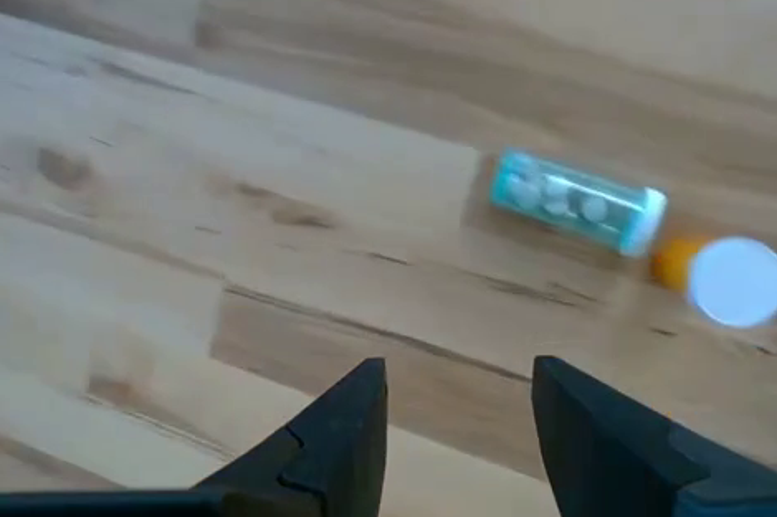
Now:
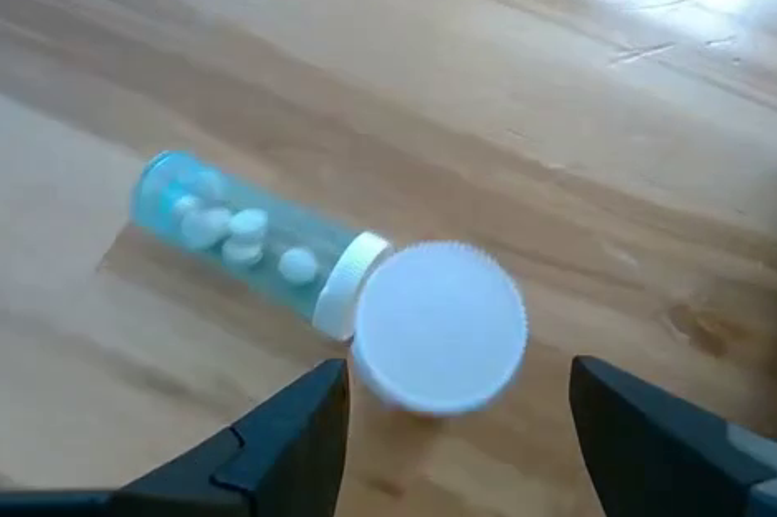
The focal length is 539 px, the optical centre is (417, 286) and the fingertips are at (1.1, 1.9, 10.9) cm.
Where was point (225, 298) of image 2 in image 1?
[545, 233]
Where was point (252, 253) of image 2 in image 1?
[565, 207]
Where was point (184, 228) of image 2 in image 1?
[516, 198]
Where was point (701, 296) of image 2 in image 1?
out of view
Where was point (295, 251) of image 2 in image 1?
[592, 202]
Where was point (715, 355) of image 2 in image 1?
out of view
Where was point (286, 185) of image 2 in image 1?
[571, 150]
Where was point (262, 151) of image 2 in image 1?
[548, 126]
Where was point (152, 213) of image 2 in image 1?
[497, 193]
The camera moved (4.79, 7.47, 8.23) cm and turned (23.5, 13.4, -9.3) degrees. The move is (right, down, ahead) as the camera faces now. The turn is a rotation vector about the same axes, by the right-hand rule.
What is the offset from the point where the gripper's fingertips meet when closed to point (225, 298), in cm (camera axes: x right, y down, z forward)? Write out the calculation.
Match in image 1: (545, 233)
Lens distortion: small
Corrected for the turn = (545, 233) rotated by (-23.5, -13.4, 9.3) degrees = (407, 470)
Parallax in x = 407 - 225 = 182 px
Pixels from centre = 407 - 417 = -10 px
Depth = (focal length * move right - pixels from centre * move ahead) / parallax = (539 * 4.79 - (-10) * 8.23) / 182 = (2581.81 - (-82.3)) / 182 = 2664.11 / 182 = 14.6 cm
Right of the camera = (x - centre x) * depth / focal length = (225 - 417) * 14.6 / 539 = -5.2 cm
Down from the camera = (y - centre y) * depth / focal length = (298 - 286) * 14.6 / 539 = 0.3 cm
Offset = (right, down, depth) - fingertips = (-5.2, 0.3, 14.6) - (1.1, 1.9, 10.9) = (-6.3, -1.6, 3.7) cm
Between the fingers? no
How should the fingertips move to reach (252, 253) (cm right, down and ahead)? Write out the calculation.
Match in image 1: (565, 207)
Lens distortion: small
Corrected for the turn = (565, 207) rotated by (-23.5, -13.4, 9.3) degrees = (429, 446)
Parallax in y = 446 - 253 = 193 px
Pixels from centre = 446 - 286 = 160 px
Depth = (focal length * move down - pixels from centre * move ahead) / parallax = (539 * 7.47 - 160 * 8.23) / 193 = (4026.33 - 1316.8) / 193 = 2709.53 / 193 = 14.0 cm
Right of the camera = (x - centre x) * depth / focal length = (252 - 417) * 14.0 / 539 = -4.3 cm
Down from the camera = (y - centre y) * depth / focal length = (253 - 286) * 14.0 / 539 = -0.9 cm
Offset = (right, down, depth) - fingertips = (-4.3, -0.9, 14.0) - (1.1, 1.9, 10.9) = (-5.4, -2.8, 3.1) cm
Between the fingers? no
